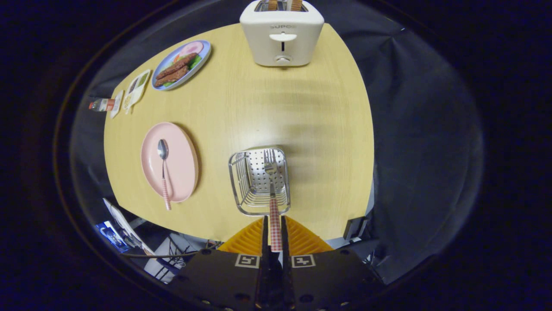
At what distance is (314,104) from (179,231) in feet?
1.852

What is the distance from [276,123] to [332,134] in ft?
0.365

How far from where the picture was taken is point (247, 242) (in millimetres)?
85

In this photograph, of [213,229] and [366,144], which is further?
[213,229]

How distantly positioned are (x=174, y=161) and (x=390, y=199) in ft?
3.474

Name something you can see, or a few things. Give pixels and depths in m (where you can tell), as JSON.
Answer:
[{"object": "wire cutlery holder", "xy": [242, 190]}, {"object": "pink plate", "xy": [186, 159], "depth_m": 0.264}, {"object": "worktop", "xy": [302, 121], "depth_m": 0.255}, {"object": "spoon", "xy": [163, 172], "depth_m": 0.262}]

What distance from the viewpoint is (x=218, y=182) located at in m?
0.275

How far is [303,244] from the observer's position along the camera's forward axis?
8.3 cm

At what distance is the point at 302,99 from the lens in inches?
9.84

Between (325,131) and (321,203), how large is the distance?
0.565ft

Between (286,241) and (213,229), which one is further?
(213,229)

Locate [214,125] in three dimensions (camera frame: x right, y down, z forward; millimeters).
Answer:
(-136, -79, 259)

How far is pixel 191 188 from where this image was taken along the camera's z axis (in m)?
0.257

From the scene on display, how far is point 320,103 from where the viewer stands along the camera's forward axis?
249 mm

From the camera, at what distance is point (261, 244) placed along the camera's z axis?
0.084 meters

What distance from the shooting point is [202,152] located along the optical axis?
26.6 centimetres

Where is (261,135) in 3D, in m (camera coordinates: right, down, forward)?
(-0.036, -0.050, 0.261)

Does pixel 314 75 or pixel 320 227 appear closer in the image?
pixel 314 75
